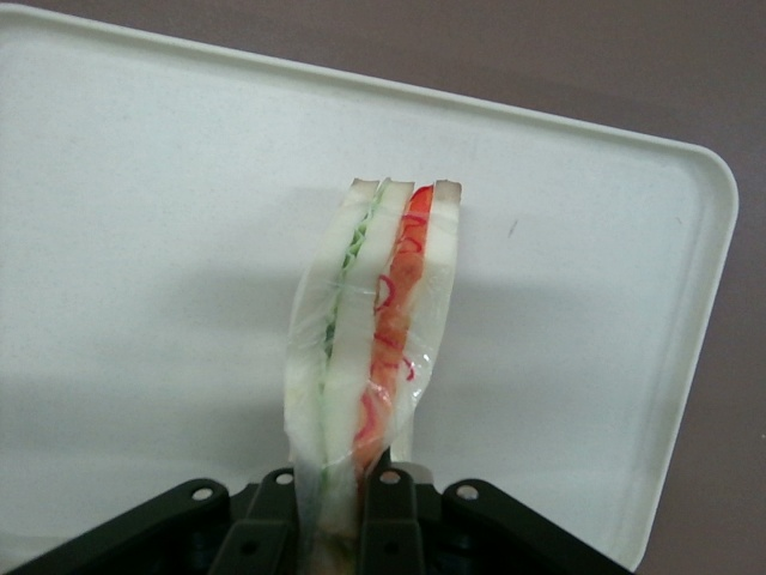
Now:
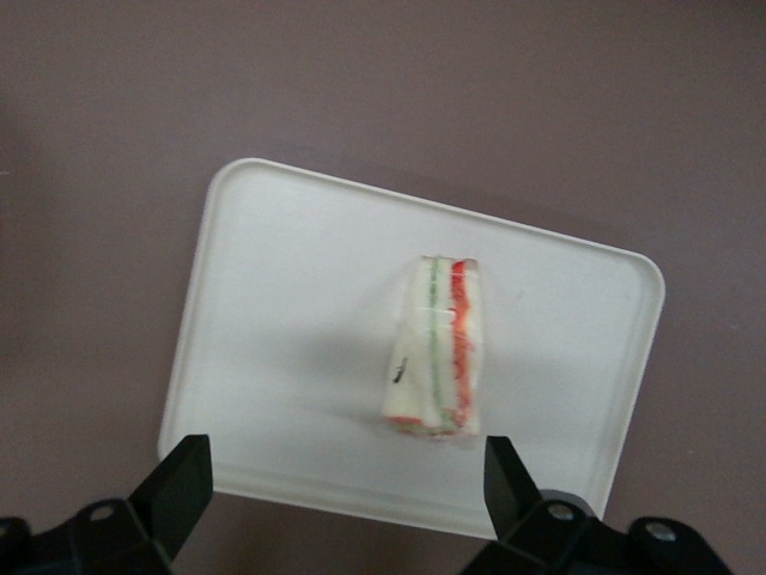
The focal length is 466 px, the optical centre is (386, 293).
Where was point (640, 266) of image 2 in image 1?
[698, 168]
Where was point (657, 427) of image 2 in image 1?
[720, 407]
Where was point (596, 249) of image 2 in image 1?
[629, 144]
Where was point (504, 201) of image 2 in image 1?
[478, 70]
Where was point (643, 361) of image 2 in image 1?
[701, 314]
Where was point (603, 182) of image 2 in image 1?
[639, 28]
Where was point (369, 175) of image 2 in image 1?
[240, 34]
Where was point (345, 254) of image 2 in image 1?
[214, 179]
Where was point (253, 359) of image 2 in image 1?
[80, 368]
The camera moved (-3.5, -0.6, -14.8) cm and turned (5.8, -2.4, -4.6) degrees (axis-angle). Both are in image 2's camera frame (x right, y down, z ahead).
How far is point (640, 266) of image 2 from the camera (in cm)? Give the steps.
Match in image 1: (698, 168)
Lens distortion: small
With the camera's turn undone = (698, 168) rotated by (-5.8, 2.4, 4.6) degrees = (728, 241)
Shift in x = 728 - 640 = 88 px
Pixels from centre = 728 - 386 = 342 px
Depth = (focal length * move right - pixels from centre * move ahead) / shift = (466 * (-3.5) - 342 * (-14.8)) / 88 = (-1631 - (-5061.6)) / 88 = 3430.6 / 88 = 39.0 cm
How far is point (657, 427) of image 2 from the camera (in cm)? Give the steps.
Match in image 1: (720, 407)
Lens distortion: small
With the camera's turn undone = (720, 407) rotated by (-5.8, 2.4, 4.6) degrees = (750, 492)
Shift in x = 750 - 657 = 93 px
Pixels from centre = 750 - 386 = 364 px
Depth = (focal length * move right - pixels from centre * move ahead) / shift = (466 * (-3.5) - 364 * (-14.8)) / 93 = (-1631 - (-5387.2)) / 93 = 3756.2 / 93 = 40.4 cm
